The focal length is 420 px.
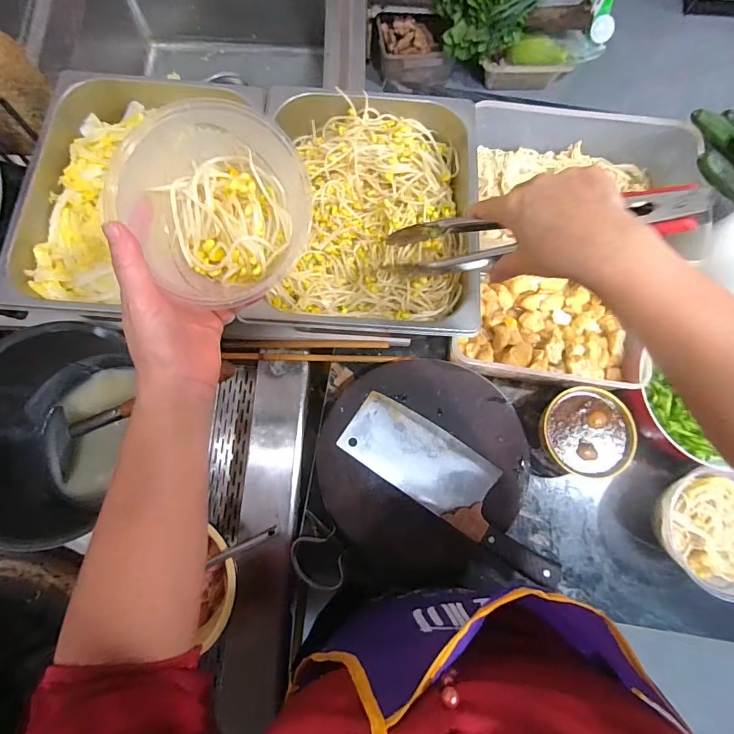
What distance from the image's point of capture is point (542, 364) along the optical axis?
1.694ft

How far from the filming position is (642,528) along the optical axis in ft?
1.75

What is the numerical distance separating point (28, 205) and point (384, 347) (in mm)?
449

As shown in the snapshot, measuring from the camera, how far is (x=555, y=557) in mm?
522

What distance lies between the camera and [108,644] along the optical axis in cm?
28.3

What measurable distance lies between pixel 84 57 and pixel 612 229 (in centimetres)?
90.3

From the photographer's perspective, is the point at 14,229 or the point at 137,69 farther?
the point at 137,69

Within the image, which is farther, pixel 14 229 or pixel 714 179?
pixel 714 179

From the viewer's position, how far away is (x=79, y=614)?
28.1 cm

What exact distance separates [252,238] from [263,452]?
28.4 cm

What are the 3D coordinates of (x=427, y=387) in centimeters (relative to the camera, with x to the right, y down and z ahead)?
(7.7, 2.6, 53.9)

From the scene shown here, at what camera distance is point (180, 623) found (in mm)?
304

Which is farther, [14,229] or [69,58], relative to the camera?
[69,58]

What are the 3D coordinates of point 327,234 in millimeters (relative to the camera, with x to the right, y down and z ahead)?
(-49, -166, 524)

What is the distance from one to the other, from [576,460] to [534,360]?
0.13 m

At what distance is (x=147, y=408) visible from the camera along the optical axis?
0.29 meters

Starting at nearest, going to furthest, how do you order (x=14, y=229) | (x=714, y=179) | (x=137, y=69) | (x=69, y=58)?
1. (x=14, y=229)
2. (x=714, y=179)
3. (x=69, y=58)
4. (x=137, y=69)

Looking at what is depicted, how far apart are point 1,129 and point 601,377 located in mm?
838

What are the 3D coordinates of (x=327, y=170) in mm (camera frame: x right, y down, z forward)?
(-51, -258, 549)

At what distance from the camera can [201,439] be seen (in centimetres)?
31.7

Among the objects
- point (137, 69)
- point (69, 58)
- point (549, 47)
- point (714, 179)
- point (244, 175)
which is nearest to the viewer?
point (244, 175)

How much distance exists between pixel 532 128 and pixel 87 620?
0.75 m

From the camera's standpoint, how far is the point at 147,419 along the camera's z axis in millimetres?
288
